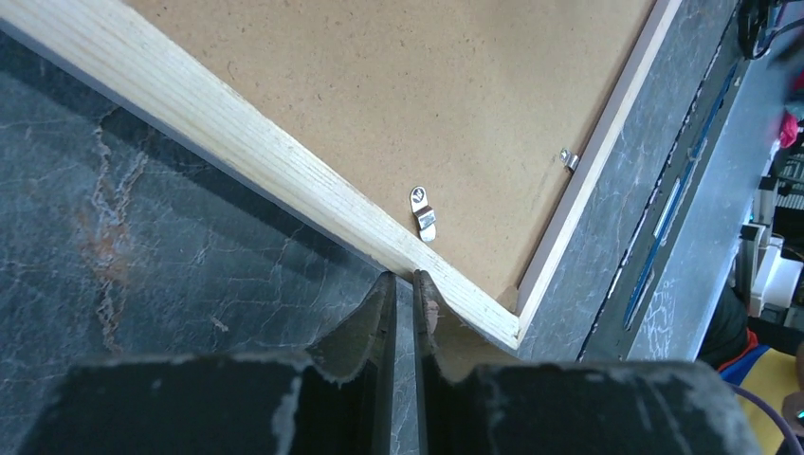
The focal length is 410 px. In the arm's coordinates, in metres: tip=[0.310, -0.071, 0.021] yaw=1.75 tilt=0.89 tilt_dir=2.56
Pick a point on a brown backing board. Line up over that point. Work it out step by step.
Brown backing board: pixel (436, 94)
Spot straight below the gripper: (375, 267)
Gap right in the image ~ 0.021 m
Gap up in the image ~ 0.064 m
Image right, in the arm's axes = (cos(yaw), sin(yaw)) = (cos(1.75), sin(1.75)) = (-0.178, 0.984)
Image up, in the arm's axes = (-sin(yaw), cos(yaw)) = (-0.984, -0.178)
Move = gap right * image right + gap up * image up = 0.021 * (-0.178, 0.984) + 0.064 * (-0.984, -0.178) = (-0.067, 0.009) m
Goal = tip + move = (0.310, -0.071) + (-0.067, 0.009) = (0.243, -0.062) m
Distance to move = sqrt((-0.067)**2 + 0.009**2) = 0.068 m
Lined up to begin with (within 0.02 m)? 0.068 >= 0.02, so no
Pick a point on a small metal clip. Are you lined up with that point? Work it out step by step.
Small metal clip: pixel (423, 210)
Spot straight below the gripper: (375, 267)
Gap right in the image ~ 0.015 m
Gap up in the image ~ 0.022 m
Image right, in the arm's axes = (cos(yaw), sin(yaw)) = (cos(1.75), sin(1.75)) = (-0.178, 0.984)
Image up, in the arm's axes = (-sin(yaw), cos(yaw)) = (-0.984, -0.178)
Move = gap right * image right + gap up * image up = 0.015 * (-0.178, 0.984) + 0.022 * (-0.984, -0.178) = (-0.024, 0.011) m
Goal = tip + move = (0.310, -0.071) + (-0.024, 0.011) = (0.286, -0.060) m
Distance to move = sqrt((-0.024)**2 + 0.011**2) = 0.026 m
Lined up (within 0.02 m)? 0.026 >= 0.02, so no
